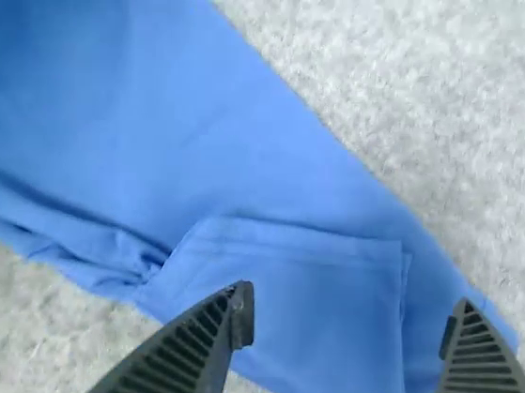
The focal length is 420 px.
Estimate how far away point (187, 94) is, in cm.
20.4
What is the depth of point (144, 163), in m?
0.198
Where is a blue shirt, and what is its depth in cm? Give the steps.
Location: (282, 282)
Opposite edges: (114, 299), (310, 112)
Size in the image = √((310 - 114)² + (299 - 112)²) = 271 px
Physical size ≈ 13.1 cm
Distance = focal length · physical size / size in the image = 420 · 13.1 / 271 = 20.3 cm
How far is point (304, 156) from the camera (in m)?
0.218
